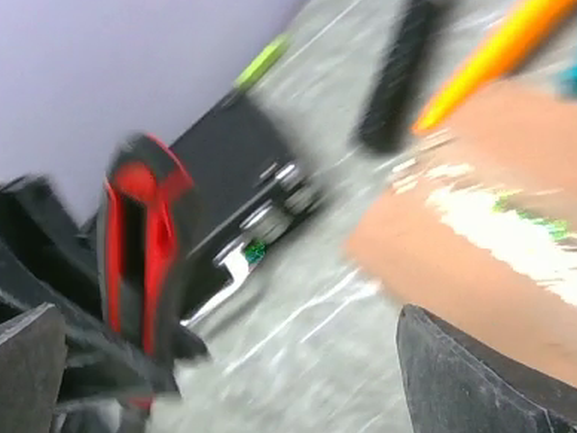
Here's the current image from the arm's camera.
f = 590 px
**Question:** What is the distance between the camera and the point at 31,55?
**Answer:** I'd estimate 68.9 centimeters.

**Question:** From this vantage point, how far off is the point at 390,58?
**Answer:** Close to 60.6 centimeters.

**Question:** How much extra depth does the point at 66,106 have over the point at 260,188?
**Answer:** I'd say 15.7 centimeters.

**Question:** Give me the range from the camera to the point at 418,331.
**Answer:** It's about 13.5 centimeters away.

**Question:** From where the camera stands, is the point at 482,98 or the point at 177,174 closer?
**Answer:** Going with the point at 177,174.

